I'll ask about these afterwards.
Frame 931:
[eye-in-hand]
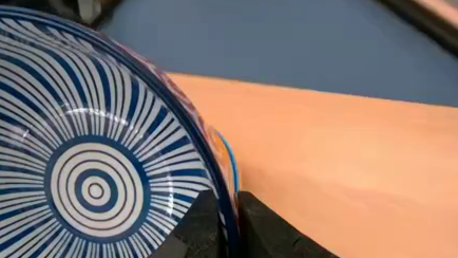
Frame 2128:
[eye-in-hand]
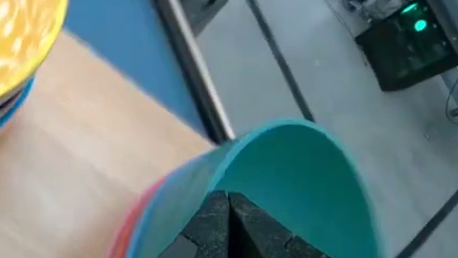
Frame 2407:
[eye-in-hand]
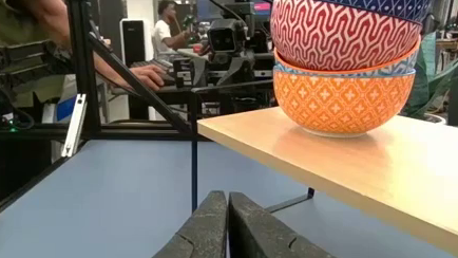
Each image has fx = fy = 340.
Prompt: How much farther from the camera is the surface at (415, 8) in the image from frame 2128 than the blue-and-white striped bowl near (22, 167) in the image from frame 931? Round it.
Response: 214 centimetres.

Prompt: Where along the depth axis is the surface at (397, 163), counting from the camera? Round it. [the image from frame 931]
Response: Roughly 29 centimetres.

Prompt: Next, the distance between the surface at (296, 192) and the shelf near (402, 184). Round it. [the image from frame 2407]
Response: Roughly 33 centimetres.

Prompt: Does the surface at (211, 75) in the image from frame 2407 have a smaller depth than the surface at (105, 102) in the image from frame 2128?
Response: No.

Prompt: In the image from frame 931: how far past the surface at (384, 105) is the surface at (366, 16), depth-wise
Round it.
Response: Roughly 15 centimetres.

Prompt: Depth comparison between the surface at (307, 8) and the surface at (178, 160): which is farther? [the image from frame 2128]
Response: The surface at (307, 8).

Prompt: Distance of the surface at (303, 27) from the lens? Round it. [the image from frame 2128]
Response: Roughly 219 centimetres.

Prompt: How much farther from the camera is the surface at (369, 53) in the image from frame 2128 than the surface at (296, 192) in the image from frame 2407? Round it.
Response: 191 centimetres.

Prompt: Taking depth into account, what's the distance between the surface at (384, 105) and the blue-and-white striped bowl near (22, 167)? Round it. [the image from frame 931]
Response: Roughly 28 centimetres.

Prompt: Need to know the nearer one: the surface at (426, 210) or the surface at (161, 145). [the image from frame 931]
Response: The surface at (161, 145).

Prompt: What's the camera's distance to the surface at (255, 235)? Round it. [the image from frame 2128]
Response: Roughly 7 centimetres.

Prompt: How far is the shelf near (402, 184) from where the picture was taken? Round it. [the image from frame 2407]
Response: Roughly 23 centimetres.

